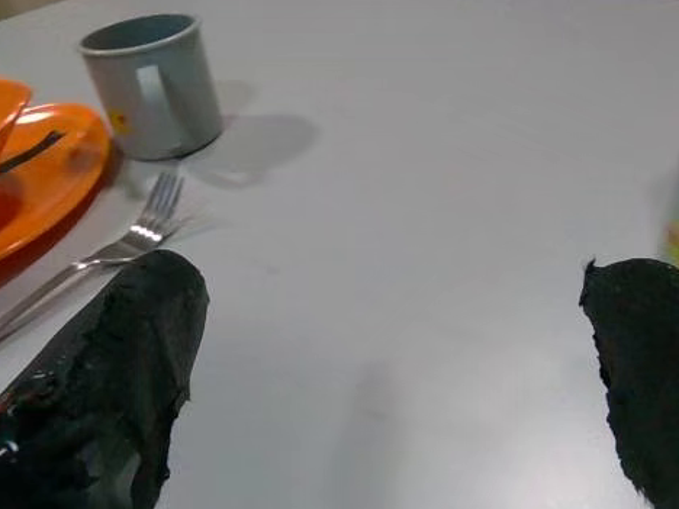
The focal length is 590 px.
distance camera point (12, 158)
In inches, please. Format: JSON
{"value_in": 16.7}

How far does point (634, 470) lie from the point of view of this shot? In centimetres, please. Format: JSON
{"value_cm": 8.6}

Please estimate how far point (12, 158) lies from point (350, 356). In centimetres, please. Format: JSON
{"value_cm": 32.0}

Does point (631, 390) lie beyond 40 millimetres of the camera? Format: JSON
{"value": true}

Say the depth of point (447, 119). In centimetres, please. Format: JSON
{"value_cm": 39.1}

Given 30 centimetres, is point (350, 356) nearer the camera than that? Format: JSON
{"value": true}

